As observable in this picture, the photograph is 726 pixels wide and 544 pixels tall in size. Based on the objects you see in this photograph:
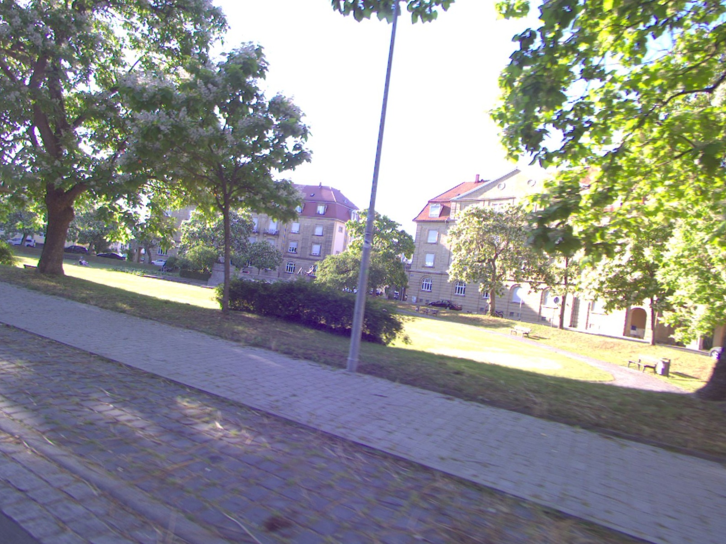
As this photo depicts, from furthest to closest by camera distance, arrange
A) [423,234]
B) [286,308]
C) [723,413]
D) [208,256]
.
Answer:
[423,234] > [208,256] > [286,308] > [723,413]

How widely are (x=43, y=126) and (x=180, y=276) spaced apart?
54107mm

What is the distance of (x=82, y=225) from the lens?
71832 millimetres

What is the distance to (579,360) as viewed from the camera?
23.8 meters

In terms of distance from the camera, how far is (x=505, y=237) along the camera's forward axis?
44374 mm

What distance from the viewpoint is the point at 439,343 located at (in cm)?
2189

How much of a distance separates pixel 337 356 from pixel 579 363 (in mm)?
18209

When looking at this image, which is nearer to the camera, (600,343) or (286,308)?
(286,308)

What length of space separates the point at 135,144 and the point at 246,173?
2.75m

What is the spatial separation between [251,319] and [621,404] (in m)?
7.59

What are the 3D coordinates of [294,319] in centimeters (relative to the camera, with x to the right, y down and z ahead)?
(-181, 121, 1166)

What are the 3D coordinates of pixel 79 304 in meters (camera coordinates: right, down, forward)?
(-7.16, 0.79, 10.88)

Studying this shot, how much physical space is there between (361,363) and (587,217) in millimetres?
7153

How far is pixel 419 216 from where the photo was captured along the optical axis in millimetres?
80827

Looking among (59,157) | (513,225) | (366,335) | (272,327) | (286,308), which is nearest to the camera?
(272,327)

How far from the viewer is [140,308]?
1077 cm

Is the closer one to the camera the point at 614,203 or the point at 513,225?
the point at 614,203

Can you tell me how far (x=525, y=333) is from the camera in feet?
127

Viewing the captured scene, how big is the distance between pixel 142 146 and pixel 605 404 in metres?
9.84

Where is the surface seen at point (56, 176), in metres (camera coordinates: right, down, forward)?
(-8.54, -2.57, 12.09)

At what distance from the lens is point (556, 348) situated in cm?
2974

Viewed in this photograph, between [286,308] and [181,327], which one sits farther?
[286,308]

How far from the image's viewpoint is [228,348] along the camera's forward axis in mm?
7796
